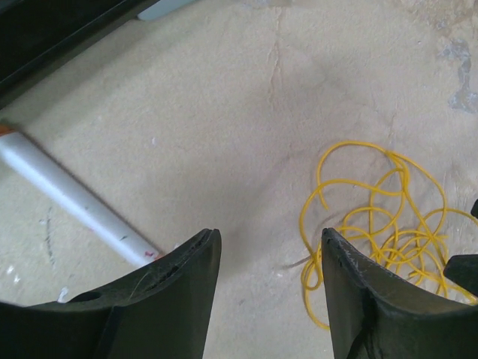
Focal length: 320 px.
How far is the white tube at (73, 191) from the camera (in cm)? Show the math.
Actual span ~ 1.5 cm
Endpoints: (61, 207), (81, 182)
Span in pixels = sqrt((81 - 61)**2 + (207 - 182)**2) = 32 px
Depth = focal length * actual span / span in pixels = 320 * 1.5 / 32 = 15.0 cm
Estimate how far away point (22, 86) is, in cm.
12.9
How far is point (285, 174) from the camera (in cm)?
19.7
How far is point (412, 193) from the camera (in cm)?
23.0
